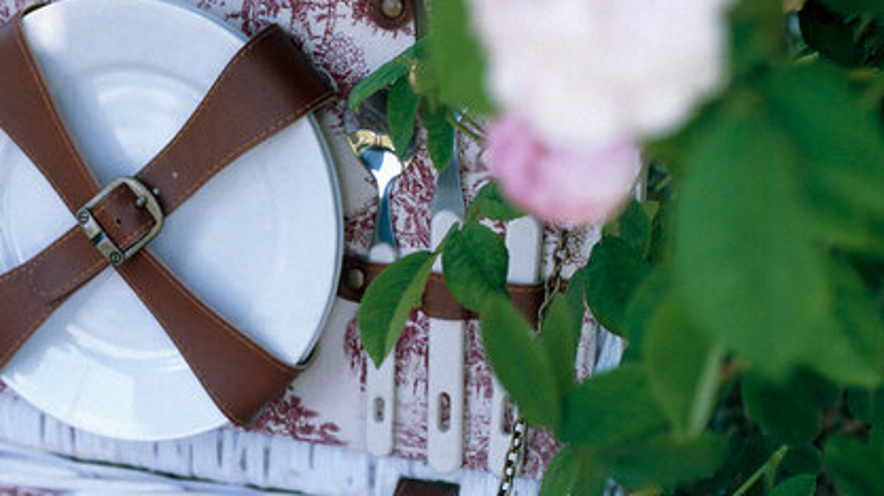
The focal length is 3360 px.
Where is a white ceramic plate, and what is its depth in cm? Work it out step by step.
Position in the image: (206, 240)
Opposite edges: (43, 7), (219, 427)
Span in the image = sqrt((219 - 43)^2 + (427 - 7)^2) = 455 px
True span: about 18.0 cm
Depth = focal length * true span / span in the image = 3360 * 18.0 / 455 = 132.9 cm
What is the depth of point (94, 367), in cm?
136.5
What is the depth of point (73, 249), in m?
1.330
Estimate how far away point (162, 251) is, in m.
1.334
